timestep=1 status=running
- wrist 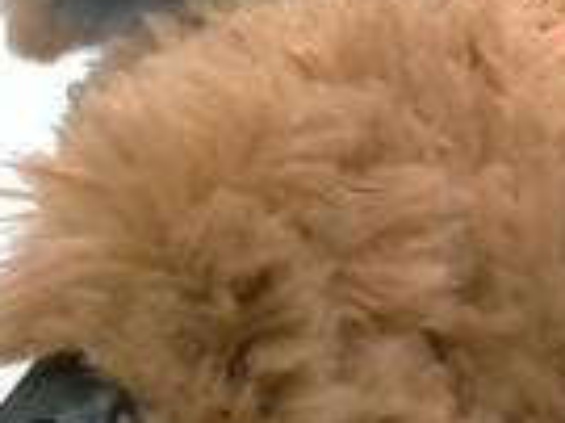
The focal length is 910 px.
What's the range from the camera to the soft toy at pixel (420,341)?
7.2 centimetres

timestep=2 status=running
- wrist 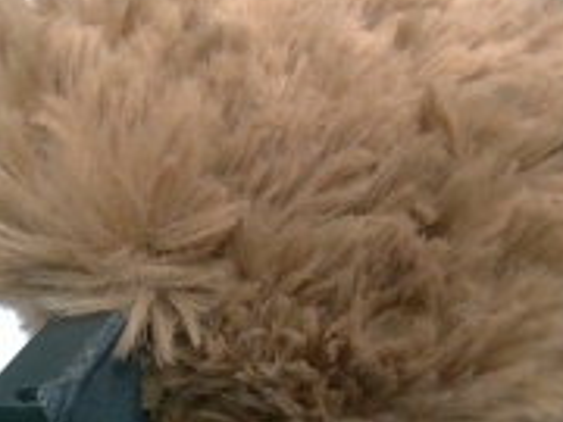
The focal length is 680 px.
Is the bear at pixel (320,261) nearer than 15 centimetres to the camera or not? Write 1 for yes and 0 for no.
1

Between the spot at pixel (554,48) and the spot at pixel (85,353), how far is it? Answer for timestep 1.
5.0 centimetres

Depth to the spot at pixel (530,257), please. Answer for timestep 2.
9.0 centimetres

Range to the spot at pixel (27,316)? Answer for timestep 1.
7.9 centimetres

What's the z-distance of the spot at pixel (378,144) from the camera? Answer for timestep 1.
7.8 centimetres

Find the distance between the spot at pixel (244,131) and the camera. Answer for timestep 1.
7.9 centimetres

